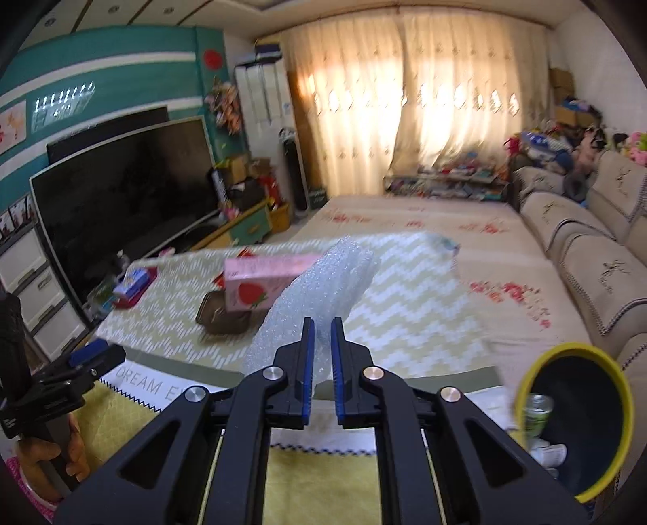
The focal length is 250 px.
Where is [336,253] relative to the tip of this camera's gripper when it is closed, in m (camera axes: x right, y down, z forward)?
(0.007, -0.043, 0.003)

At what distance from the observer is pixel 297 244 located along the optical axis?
0.403 m

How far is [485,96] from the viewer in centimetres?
164.8

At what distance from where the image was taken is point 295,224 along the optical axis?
239.1 cm

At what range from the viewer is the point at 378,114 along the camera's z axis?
7.268ft

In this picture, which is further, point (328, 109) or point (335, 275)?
point (328, 109)

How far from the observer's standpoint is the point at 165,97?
4.619 feet

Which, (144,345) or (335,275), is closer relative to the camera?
(335,275)

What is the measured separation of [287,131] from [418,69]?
1.509 m

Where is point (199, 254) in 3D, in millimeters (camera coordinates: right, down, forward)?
(-229, -20, 427)

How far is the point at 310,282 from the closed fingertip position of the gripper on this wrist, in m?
0.028

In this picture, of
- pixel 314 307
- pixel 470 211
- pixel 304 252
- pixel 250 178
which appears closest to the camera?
pixel 314 307

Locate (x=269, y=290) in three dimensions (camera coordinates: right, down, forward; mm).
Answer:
(-57, 29, 269)

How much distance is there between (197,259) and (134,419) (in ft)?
1.010

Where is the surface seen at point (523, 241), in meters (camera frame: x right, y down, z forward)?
(1.336, -0.152, 1.243)

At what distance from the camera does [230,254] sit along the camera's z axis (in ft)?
1.349

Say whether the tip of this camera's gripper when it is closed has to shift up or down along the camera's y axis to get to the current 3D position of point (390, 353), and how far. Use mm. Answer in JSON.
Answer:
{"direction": "down", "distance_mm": 51}

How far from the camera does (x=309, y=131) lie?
2540 millimetres

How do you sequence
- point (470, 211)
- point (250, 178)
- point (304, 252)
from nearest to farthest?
point (304, 252) < point (470, 211) < point (250, 178)

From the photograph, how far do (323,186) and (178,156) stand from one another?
1.712 metres

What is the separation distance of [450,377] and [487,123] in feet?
8.990

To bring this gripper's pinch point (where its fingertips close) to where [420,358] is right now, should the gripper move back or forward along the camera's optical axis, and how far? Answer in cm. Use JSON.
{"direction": "forward", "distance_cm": 8.5}

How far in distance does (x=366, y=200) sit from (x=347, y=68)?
1.486m

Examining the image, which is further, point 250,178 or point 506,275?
point 250,178

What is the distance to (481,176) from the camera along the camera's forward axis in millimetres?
1910

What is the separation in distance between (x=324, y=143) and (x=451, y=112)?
1.456 metres

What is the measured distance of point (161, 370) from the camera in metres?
0.235
